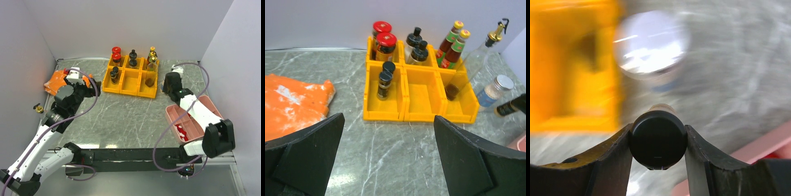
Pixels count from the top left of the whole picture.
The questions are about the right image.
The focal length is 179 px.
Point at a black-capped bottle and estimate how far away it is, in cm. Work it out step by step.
Pixel: (658, 147)
Edge pixels: (640, 115), (676, 163)
Size in pixels = sqrt((676 - 640)^2 + (163 - 115)^2) = 60 px
Actual size: about 4.1 cm
Depth = focal length * actual size / size in pixels = 179 * 4.1 / 60 = 12.2 cm
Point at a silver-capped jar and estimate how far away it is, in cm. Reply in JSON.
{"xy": [652, 44], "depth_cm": 15.6}
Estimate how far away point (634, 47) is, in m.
0.156
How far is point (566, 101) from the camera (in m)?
0.300
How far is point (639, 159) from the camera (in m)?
0.124
